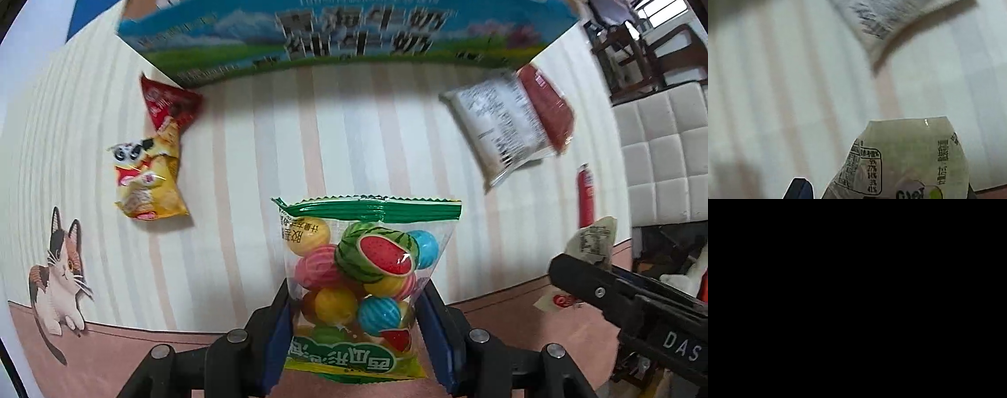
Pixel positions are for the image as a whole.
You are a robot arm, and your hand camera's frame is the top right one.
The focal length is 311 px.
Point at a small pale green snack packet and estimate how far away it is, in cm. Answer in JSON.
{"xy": [902, 197], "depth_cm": 10.2}
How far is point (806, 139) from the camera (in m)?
0.207
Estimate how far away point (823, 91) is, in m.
0.201
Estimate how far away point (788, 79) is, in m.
0.210
